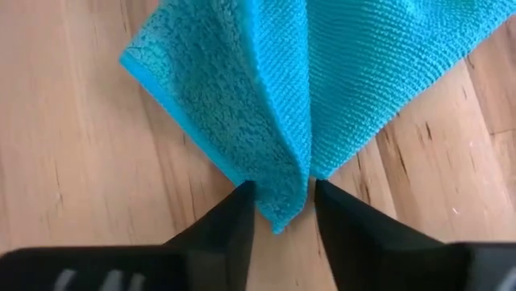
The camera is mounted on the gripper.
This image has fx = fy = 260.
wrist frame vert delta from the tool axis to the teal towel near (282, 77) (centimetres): 5 up
